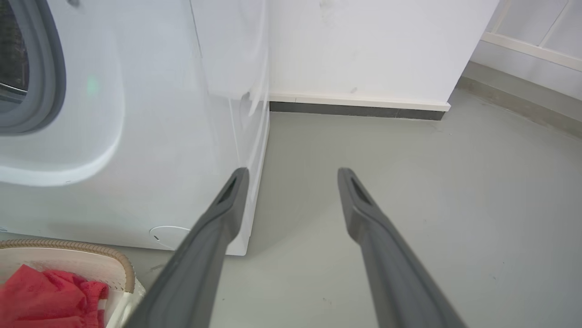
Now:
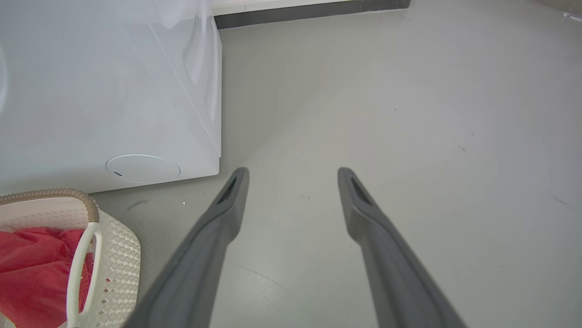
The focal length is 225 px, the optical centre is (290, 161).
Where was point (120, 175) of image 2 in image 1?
[157, 238]
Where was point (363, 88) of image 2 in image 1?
[394, 191]
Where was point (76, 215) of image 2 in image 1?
[106, 271]
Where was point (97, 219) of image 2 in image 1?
[132, 290]
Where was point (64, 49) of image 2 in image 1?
[166, 149]
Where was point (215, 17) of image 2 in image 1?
[270, 102]
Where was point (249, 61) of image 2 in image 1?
[292, 145]
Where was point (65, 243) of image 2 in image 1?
[86, 296]
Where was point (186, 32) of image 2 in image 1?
[252, 127]
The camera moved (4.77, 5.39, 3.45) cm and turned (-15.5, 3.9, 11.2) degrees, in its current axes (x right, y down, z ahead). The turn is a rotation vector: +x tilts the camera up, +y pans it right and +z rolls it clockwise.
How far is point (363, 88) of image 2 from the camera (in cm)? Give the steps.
Match in image 1: (394, 191)
Lens distortion: small
Without the rotation = (394, 191) rotated by (15.5, -3.9, -11.2) degrees = (375, 111)
Disparity in y = 111 - 88 = 23 px
Pixels from centre = 111 - 161 = -50 px
Depth = (focal length · move down - pixels from centre · move ahead) / disparity = (225 · 5.39 - (-50) · 3.45) / 23 = (1212.75 - (-172.5)) / 23 = 1385.25 / 23 = 60.2 cm
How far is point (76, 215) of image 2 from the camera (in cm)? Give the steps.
Match in image 1: (106, 271)
Lens distortion: too large to triangulate
Depth by eye ≈ 35.7 cm
